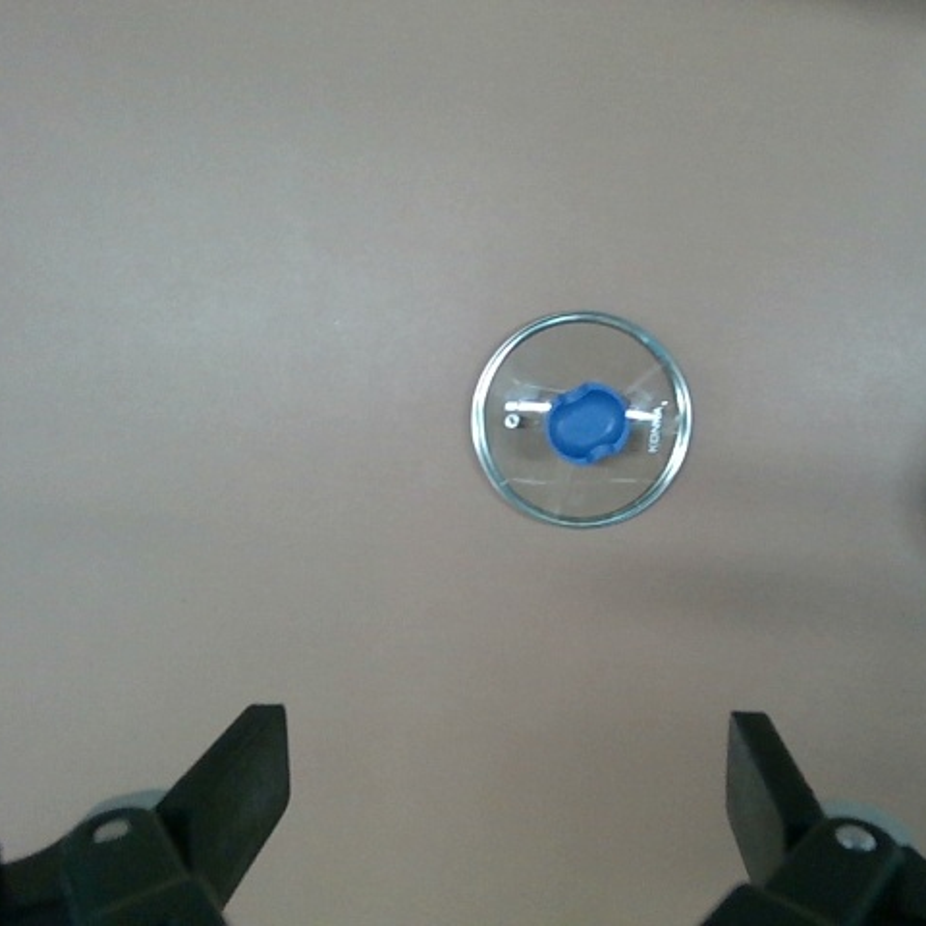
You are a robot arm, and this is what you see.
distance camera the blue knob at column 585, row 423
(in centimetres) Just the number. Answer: 54.5
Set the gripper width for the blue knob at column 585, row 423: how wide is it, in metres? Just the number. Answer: 0.062
